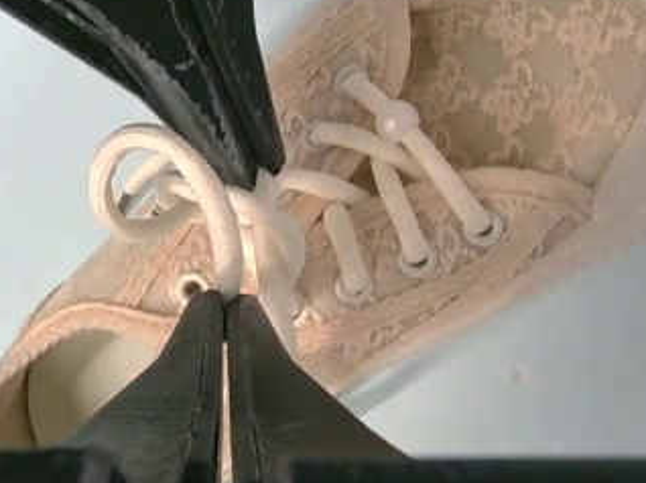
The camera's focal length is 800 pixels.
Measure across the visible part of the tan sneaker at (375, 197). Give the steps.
Actual size ≈ 8.2 cm
Endpoints: (275, 55), (466, 325)
Apparent size = √((466 - 275)² + (325 - 55)²) = 331 px
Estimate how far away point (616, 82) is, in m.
0.166
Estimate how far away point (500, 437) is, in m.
0.229
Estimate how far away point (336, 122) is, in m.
0.190
